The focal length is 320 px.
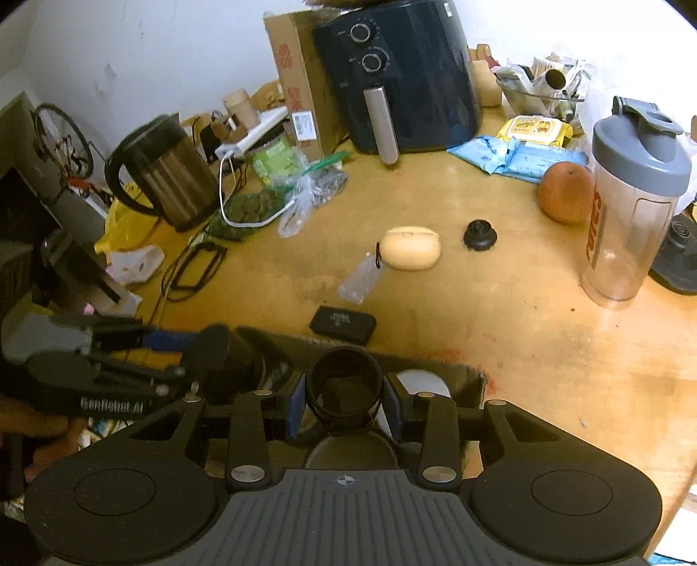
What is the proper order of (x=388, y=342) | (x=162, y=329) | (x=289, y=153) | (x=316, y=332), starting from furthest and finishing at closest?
1. (x=289, y=153)
2. (x=316, y=332)
3. (x=388, y=342)
4. (x=162, y=329)

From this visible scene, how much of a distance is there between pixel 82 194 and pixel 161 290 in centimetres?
186.2

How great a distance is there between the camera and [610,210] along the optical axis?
0.190 meters

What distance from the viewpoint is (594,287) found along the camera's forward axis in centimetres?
25.6

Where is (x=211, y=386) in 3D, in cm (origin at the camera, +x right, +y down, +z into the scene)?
(-8.2, 5.1, 18.3)

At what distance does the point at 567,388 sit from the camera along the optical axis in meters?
0.231

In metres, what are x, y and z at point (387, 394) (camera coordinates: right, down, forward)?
(0.016, 0.036, 0.123)

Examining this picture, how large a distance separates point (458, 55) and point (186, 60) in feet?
3.526

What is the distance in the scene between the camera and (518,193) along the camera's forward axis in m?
0.398

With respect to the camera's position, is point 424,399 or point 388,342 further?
point 388,342

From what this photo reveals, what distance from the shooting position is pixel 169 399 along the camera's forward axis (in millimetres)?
146

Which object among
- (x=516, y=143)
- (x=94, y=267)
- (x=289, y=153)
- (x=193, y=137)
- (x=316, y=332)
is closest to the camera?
(x=316, y=332)

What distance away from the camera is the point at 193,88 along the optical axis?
0.991 meters

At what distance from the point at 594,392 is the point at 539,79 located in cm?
44.2

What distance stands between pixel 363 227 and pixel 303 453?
311 mm

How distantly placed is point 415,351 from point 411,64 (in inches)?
16.79

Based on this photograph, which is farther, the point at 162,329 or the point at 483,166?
the point at 483,166

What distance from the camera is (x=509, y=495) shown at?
0.045 meters

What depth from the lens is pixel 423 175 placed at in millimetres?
494

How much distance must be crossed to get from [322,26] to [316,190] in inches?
11.72

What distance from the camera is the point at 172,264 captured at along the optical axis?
1.965 ft

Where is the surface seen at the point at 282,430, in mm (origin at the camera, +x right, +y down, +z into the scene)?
(-20, 40, 95)
